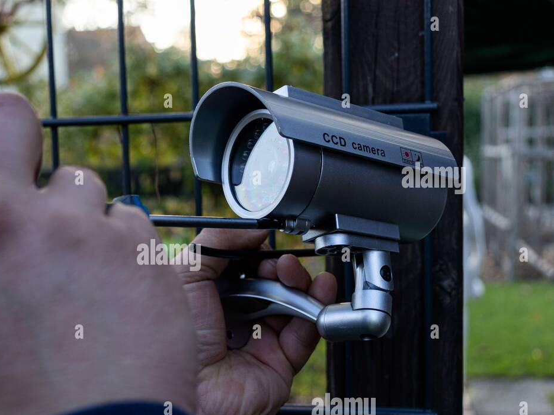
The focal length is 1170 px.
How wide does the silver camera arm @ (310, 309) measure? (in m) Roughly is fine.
0.04 metres
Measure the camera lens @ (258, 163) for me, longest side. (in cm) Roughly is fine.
5 centimetres
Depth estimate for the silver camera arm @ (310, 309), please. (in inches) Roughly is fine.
23 inches
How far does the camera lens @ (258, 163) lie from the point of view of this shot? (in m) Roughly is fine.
0.56 metres
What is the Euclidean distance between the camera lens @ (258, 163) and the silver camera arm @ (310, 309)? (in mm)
81 millimetres
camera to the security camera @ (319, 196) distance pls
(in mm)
536 millimetres
